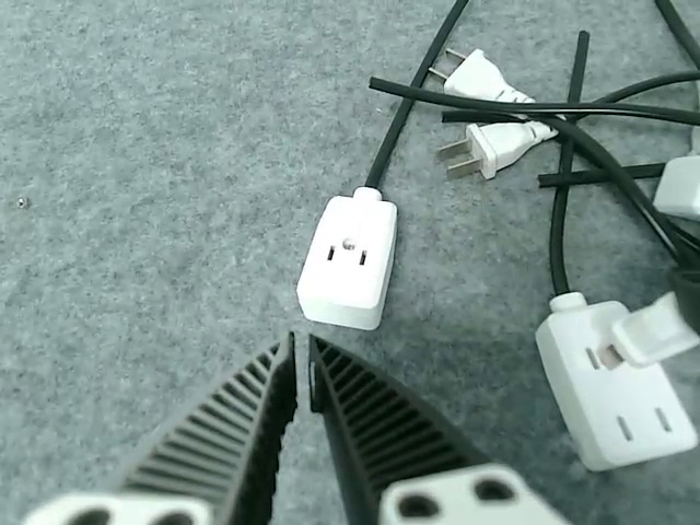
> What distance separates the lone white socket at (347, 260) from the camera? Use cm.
Looks like 17.7 cm.
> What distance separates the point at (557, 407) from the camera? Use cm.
Looks like 16.8 cm.
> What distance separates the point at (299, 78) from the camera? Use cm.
Looks like 24.8 cm.
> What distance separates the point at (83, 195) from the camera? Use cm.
Looks like 23.3 cm.
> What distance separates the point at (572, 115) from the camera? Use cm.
Looks like 20.2 cm.
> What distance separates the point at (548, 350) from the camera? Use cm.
Looks like 16.7 cm.
